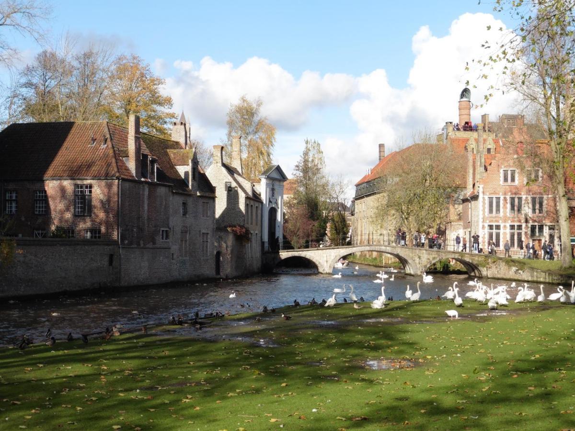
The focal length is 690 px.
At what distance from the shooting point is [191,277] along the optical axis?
51.1 metres

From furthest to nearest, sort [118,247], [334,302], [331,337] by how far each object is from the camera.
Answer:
[118,247]
[334,302]
[331,337]

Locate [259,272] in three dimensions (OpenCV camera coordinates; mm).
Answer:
(-2656, 5379, 65188)

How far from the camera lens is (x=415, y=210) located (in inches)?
2586

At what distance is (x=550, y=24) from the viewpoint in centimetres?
1537

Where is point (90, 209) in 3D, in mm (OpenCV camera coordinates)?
(-12435, -409, 43500)

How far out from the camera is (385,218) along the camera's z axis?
70.8 m

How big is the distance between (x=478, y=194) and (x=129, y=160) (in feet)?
106

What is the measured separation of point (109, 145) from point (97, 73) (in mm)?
16322

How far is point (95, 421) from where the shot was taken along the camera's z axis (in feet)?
34.5

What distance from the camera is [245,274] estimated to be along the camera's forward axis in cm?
5997

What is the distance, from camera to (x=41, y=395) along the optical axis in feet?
40.4

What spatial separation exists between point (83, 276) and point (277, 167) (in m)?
36.8

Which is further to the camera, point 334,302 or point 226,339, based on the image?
point 334,302

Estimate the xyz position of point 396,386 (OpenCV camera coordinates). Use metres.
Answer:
(1.98, 3.12, 12.55)

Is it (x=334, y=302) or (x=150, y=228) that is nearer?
(x=334, y=302)

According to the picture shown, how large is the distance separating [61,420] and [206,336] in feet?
34.8

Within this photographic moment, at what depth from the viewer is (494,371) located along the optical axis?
44.5 feet

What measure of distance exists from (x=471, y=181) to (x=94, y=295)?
4086 cm

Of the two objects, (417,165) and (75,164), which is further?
(417,165)

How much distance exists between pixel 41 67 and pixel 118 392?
48558 mm

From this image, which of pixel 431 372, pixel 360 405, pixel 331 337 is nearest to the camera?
pixel 360 405

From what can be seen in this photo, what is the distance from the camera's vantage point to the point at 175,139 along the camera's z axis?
5853 centimetres
